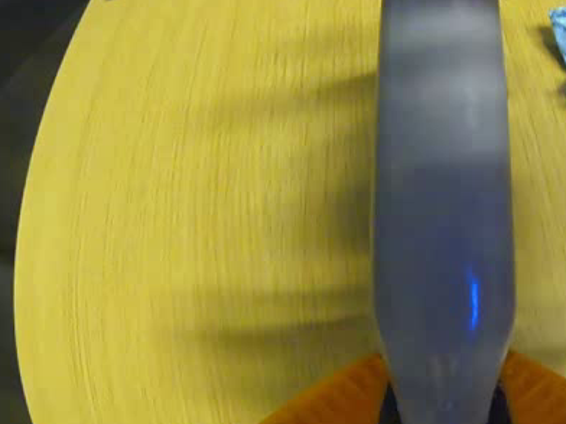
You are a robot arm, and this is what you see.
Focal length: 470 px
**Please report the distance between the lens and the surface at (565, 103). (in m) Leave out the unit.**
0.189

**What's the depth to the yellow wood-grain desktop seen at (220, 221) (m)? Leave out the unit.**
0.250

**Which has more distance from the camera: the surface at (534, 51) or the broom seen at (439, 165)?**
surface at (534, 51)

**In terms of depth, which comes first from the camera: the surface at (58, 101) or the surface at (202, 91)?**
surface at (202, 91)

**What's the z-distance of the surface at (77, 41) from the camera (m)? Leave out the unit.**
0.385

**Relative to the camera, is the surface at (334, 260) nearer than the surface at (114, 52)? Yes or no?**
Yes.

